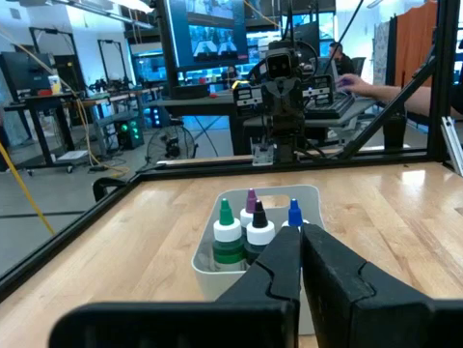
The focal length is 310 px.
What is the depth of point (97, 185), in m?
0.718
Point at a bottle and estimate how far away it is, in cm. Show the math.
Location: (230, 256)
Edges: (214, 236), (241, 234)
Apparent size = sqrt((241 - 214)^2 + (236 - 234)^2) = 27 px
Actual size ≈ 2.7 cm
Depth = focal length * actual size / apparent size = 310 * 2.7 / 27 = 31.0 cm
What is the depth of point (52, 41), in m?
4.662
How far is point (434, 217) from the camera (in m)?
0.493
